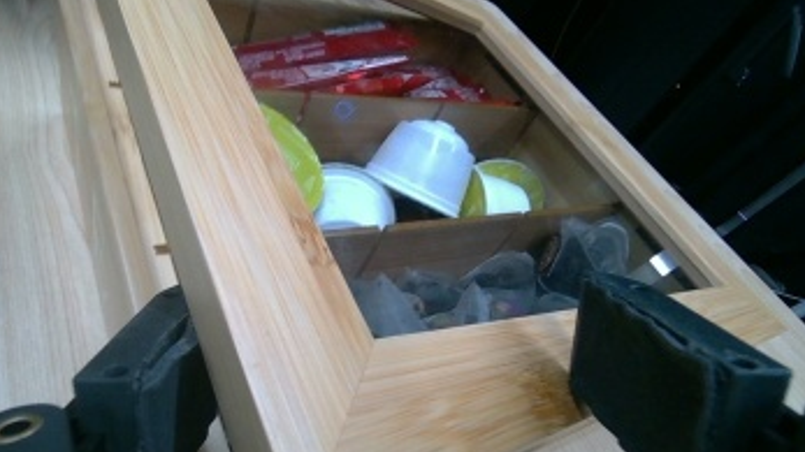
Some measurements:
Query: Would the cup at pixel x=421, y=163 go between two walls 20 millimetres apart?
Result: no
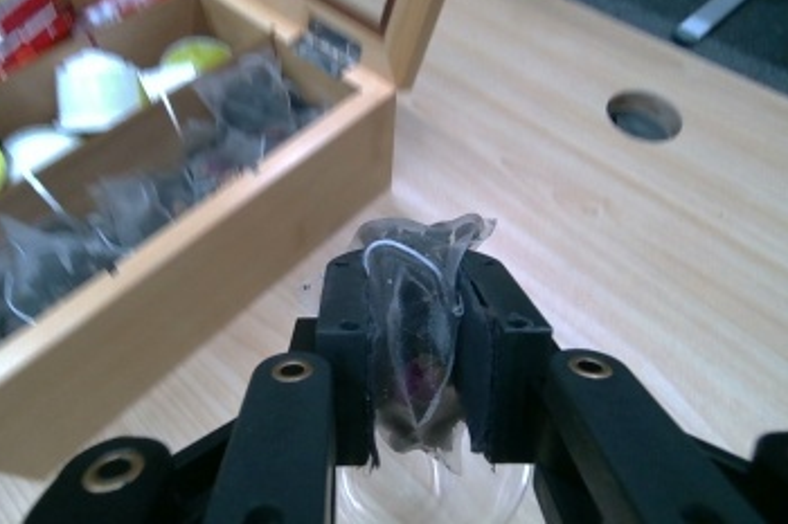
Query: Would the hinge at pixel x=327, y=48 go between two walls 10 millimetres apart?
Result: no
